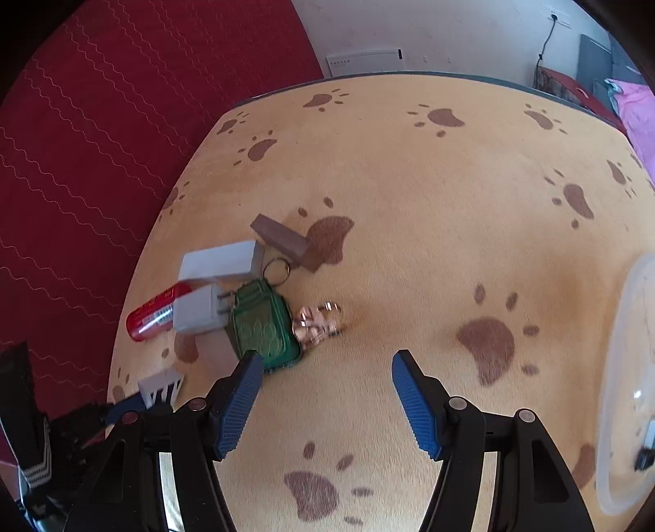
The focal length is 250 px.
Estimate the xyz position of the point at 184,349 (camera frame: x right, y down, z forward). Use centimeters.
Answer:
(-13.3, 5.6, 20.0)

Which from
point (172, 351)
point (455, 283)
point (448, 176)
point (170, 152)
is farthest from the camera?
point (170, 152)

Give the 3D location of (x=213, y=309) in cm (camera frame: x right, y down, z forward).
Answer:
(-8.1, 1.5, 16.4)

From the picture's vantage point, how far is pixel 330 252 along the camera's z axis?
18.9 cm

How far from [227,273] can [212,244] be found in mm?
61

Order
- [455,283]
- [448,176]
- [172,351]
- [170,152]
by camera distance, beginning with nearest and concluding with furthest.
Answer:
[455,283], [448,176], [172,351], [170,152]

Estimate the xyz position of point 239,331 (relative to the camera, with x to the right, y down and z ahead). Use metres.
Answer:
(-0.063, 0.030, 0.167)

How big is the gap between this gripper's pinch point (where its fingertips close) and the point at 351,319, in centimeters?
4.4

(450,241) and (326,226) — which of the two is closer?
(450,241)

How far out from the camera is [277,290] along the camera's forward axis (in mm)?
192

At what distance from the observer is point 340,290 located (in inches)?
6.96

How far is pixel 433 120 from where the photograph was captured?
0.691 ft

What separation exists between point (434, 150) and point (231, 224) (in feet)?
0.691

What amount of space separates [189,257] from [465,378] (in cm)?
25.1

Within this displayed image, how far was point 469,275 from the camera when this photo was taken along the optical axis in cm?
15.3

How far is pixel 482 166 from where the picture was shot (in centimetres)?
17.7

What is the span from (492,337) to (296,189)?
0.204 m

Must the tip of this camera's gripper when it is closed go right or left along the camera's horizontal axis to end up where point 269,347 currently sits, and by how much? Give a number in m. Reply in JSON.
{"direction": "left", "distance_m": 0.040}

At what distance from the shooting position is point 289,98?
310 mm

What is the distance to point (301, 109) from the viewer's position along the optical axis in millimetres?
281

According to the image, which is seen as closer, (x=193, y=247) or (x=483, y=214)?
(x=483, y=214)

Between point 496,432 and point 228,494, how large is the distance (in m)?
0.201

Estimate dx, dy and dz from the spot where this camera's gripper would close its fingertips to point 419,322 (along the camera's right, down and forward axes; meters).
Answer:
(0.057, -0.015, 0.025)

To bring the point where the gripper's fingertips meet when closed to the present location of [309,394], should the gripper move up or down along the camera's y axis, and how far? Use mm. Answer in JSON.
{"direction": "down", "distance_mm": 34}

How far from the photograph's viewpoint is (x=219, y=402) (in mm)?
75

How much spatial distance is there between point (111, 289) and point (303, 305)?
0.922ft

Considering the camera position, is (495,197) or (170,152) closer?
(495,197)
